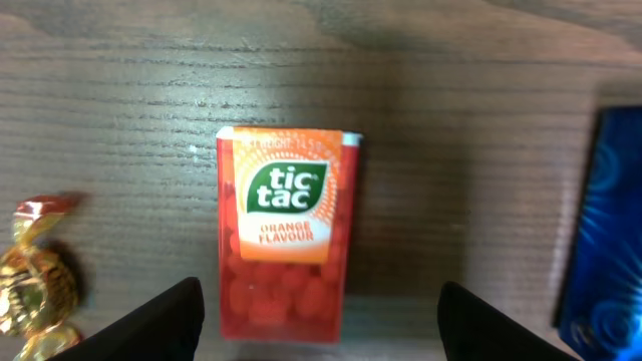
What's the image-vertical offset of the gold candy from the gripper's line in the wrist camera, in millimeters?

4 millimeters up

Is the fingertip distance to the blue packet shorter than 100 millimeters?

yep

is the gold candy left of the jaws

yep

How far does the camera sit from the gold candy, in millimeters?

~94 millimeters

